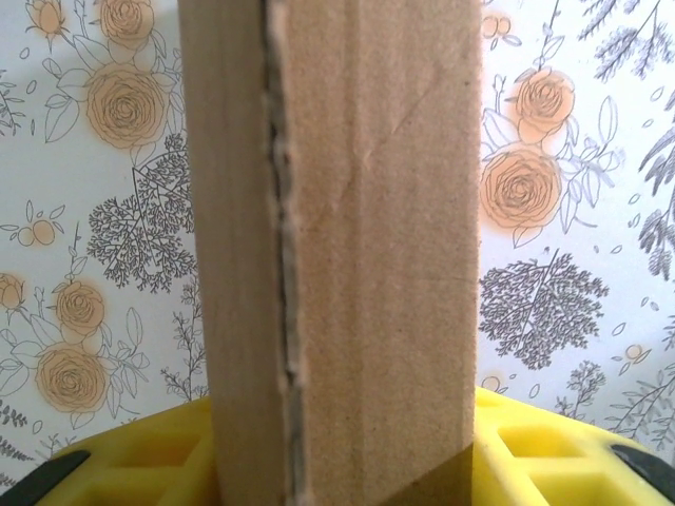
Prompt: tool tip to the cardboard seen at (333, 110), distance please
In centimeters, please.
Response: 6.7

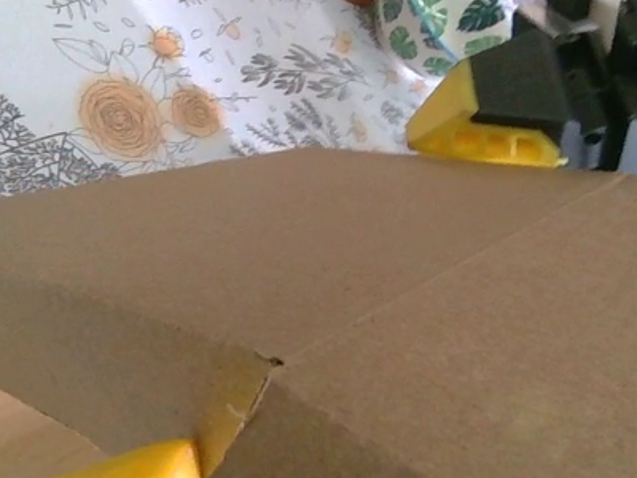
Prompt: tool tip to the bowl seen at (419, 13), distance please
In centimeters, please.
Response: 34.1

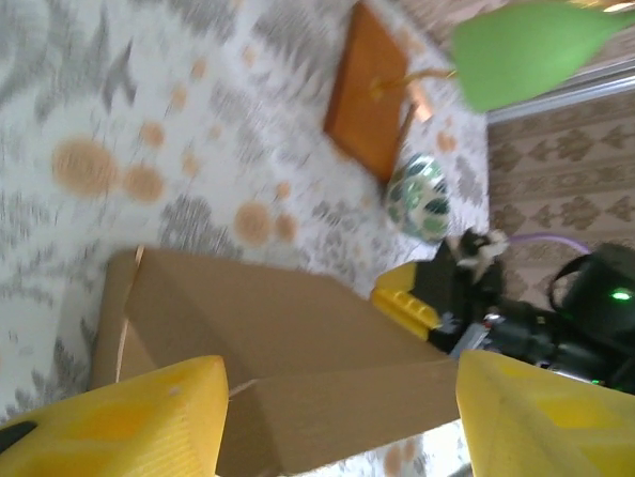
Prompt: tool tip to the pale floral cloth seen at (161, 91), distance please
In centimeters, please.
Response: 30.7

